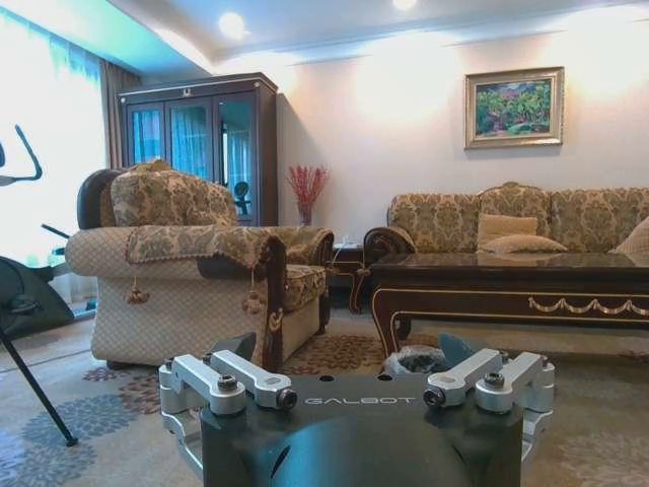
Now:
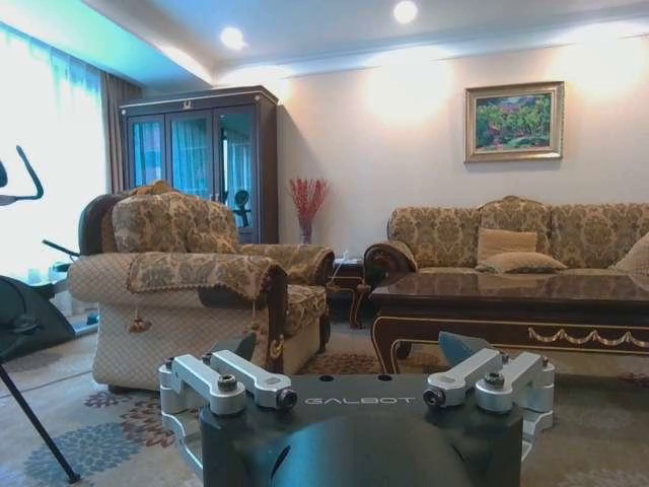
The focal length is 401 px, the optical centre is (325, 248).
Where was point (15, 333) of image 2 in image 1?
[14, 313]
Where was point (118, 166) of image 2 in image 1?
[117, 155]
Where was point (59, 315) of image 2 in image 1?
[58, 298]
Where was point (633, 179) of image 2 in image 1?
[633, 164]
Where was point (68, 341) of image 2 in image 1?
[67, 324]
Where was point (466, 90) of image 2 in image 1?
[466, 77]
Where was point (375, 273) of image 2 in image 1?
[375, 258]
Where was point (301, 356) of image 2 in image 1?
[300, 334]
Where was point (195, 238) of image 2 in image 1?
[194, 216]
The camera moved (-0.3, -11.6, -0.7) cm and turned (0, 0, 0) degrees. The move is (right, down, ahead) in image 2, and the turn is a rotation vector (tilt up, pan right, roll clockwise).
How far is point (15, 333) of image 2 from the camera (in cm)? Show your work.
In image 1: (14, 313)
Lens distortion: small
Corrected for the turn = (14, 313) rotated by (0, 0, 0) degrees = (14, 313)
Disparity in y = 313 − 333 = -20 px
Pixels from centre = 313 − 248 = 65 px
Depth = (focal length × move down − pixels from centre × move ahead) / disparity = (401 × (-11.6) − 65 × (-0.7)) / (-20) = (-4651.6 − (-45.5)) / (-20) = -4606.1 / (-20) = 230.3 cm
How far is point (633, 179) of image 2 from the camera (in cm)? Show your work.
In image 1: (633, 164)
Lens distortion: small
Corrected for the turn = (633, 164) rotated by (0, 0, 0) degrees = (633, 164)
Disparity in y = 164 − 179 = -15 px
Pixels from centre = 164 − 248 = -84 px
Depth = (focal length × move down − pixels from centre × move ahead) / disparity = (401 × (-11.6) − (-84) × (-0.7)) / (-15) = (-4651.6 − 58.8) / (-15) = -4710.4 / (-15) = 314.0 cm
